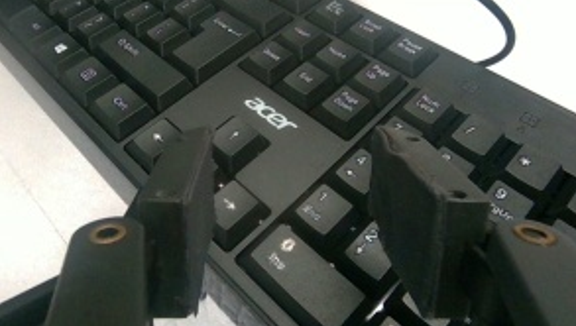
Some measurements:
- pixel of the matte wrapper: not visible
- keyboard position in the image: column 213, row 30
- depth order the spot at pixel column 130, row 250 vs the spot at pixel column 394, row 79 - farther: the spot at pixel column 394, row 79
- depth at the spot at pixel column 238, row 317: 13.1 centimetres
